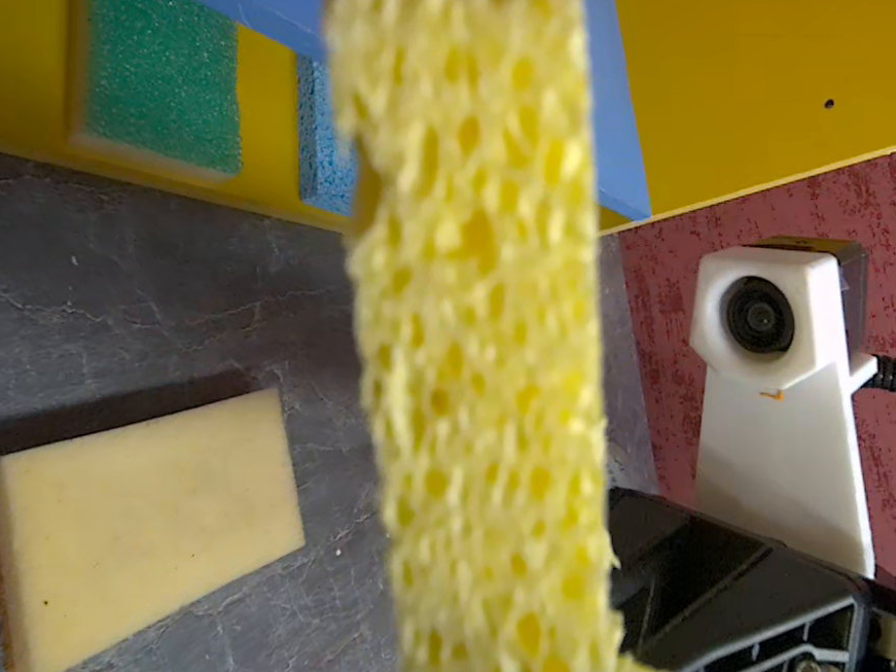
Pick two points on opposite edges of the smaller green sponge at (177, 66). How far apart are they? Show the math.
Real size: about 6.9 cm
Edges: (74, 64), (236, 68)
Size in the image = sqrt((236 - 74)^2 + (68 - 64)^2) = 162 px
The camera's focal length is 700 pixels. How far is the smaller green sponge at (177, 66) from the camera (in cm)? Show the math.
Distance = focal length * real size / size in the image = 700 * 6.9 / 162 = 29.8 cm
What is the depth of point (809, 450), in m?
0.179
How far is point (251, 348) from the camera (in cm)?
34.9
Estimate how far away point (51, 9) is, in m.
0.287
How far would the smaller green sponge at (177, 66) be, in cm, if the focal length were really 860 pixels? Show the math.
Distance = focal length * real size / size in the image = 860 * 6.9 / 162 = 36.6 cm
